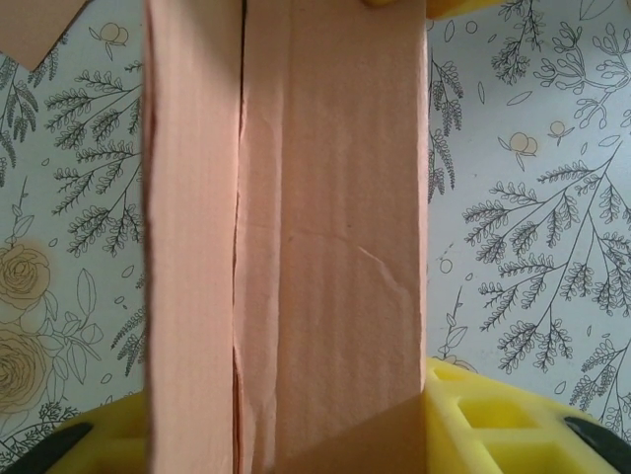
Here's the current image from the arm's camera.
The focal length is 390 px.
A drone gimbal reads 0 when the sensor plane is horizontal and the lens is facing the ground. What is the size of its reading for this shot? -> 5°.
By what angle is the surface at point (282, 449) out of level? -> 6°.
